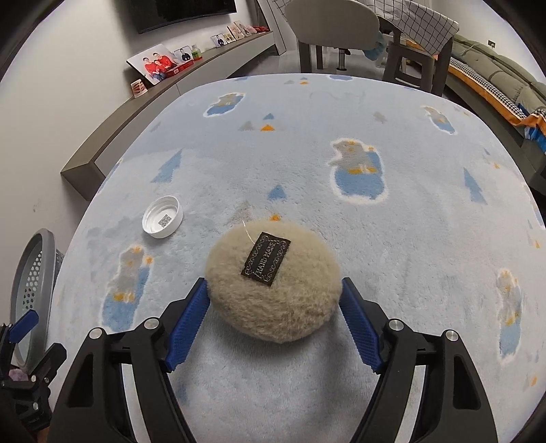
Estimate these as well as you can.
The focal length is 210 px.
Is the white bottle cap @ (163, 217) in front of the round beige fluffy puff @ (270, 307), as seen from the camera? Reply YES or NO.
NO
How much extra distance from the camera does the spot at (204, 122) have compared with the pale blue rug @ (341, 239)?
11.3 centimeters
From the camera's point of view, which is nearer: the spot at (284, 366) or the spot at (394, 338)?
the spot at (394, 338)
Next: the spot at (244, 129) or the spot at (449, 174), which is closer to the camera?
the spot at (449, 174)
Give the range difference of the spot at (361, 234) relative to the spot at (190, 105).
-16.2 centimeters
